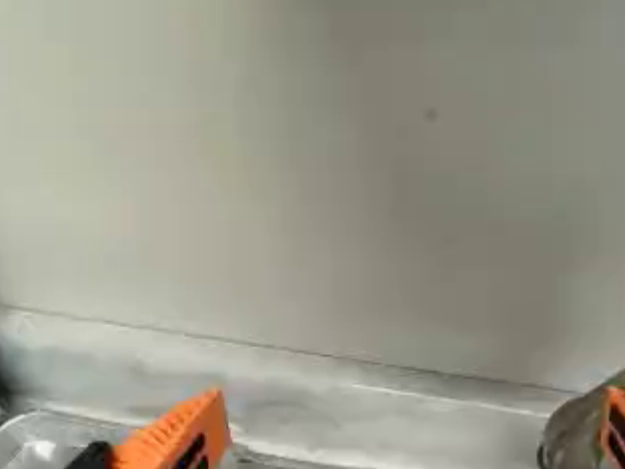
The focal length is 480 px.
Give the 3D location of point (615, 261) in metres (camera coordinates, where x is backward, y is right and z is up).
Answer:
(-0.255, 0.180, -0.015)

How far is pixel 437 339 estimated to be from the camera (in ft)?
1.105

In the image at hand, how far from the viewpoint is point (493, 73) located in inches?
9.12

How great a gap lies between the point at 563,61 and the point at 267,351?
303 millimetres

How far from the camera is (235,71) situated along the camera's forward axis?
284 millimetres

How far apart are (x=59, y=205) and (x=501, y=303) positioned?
0.325 m

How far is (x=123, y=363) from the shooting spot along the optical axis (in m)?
0.443

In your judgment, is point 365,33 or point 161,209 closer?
point 365,33

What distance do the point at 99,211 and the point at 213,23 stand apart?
175 mm

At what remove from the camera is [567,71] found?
21.8 centimetres

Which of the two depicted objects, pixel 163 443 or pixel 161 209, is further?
pixel 161 209

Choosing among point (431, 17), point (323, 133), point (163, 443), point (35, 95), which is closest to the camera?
point (163, 443)

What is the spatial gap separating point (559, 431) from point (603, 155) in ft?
0.473

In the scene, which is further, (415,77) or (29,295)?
(29,295)

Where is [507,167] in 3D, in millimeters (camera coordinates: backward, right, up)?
(-252, 107, 37)

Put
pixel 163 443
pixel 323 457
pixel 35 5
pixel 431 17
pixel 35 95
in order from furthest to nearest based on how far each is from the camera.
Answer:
pixel 323 457
pixel 35 95
pixel 35 5
pixel 431 17
pixel 163 443

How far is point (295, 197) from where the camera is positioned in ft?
1.033

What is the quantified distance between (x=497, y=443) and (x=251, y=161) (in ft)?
0.903

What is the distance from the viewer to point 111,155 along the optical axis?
349mm

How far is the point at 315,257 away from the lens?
0.336 m

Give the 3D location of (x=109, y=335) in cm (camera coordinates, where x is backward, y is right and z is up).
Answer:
(-45.3, -17.3, -9.1)

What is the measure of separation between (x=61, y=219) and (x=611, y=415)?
1.284 feet

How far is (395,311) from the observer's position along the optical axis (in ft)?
1.103
